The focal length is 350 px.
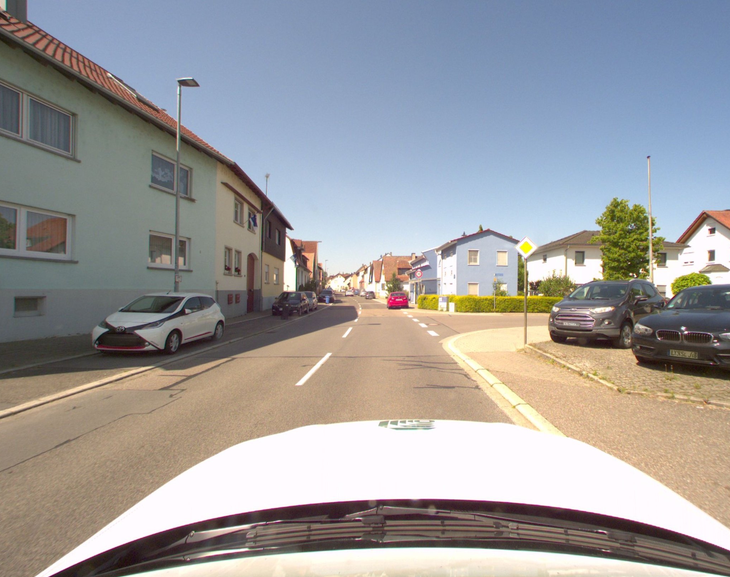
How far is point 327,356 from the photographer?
842cm

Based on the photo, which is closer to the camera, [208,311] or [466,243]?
[208,311]

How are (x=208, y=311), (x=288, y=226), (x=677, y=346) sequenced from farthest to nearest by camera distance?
(x=288, y=226)
(x=208, y=311)
(x=677, y=346)

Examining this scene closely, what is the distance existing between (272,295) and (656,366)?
2596 centimetres

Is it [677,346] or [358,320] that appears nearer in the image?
[677,346]

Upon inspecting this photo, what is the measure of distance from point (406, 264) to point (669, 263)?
39.3 m

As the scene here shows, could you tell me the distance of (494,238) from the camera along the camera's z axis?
28496 millimetres

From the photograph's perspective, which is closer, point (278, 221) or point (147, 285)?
point (147, 285)

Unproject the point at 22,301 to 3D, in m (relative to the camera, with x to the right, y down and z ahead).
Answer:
(-8.64, 0.33, 9.82)

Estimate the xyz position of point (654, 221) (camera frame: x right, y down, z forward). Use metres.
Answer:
(12.41, -2.85, 13.57)

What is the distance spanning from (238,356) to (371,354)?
128 inches

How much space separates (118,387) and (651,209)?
16.4 metres

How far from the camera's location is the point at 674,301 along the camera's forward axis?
6.16m

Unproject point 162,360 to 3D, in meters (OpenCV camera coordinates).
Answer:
(-4.42, 1.56, 8.18)

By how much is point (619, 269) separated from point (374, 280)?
64.0 metres

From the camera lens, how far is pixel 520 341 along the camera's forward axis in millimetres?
9915

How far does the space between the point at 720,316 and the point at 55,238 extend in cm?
1559

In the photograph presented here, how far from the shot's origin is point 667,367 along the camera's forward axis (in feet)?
17.7

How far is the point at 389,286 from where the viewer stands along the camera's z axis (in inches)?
2387

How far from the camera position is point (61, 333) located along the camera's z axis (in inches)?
415

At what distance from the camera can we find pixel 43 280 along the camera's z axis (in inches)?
399

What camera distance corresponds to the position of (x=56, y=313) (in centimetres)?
1043

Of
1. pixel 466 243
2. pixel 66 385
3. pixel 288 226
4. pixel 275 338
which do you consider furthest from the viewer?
pixel 288 226
